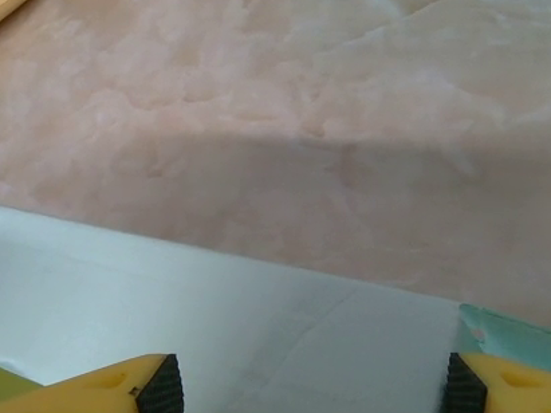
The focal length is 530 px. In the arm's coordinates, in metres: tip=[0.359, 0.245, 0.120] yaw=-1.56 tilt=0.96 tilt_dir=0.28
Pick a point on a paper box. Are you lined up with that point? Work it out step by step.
Paper box: at (217, 350)
Going straight down, the gripper lands at: (328, 384)
Error right in the picture ≈ -0.024 m
Error up in the picture ≈ 0.008 m
Picture right, in the arm's axes = (cos(yaw), sin(yaw)) = (cos(-1.56), sin(-1.56)) = (0.011, -1.000)
Picture up, in the arm's axes = (-sin(yaw), cos(yaw)) = (1.000, 0.011)
Move = error right * picture right + error up * picture up = -0.024 * (0.011, -1.000) + 0.008 * (1.000, 0.011) = (0.008, 0.024) m
Target = tip + move = (0.359, 0.245) + (0.008, 0.024) = (0.367, 0.269) m
Length of the move = sqrt(0.008^2 + 0.024^2) = 0.025 m
Lined up (within 0.02 m)? 0.025 >= 0.02, so no
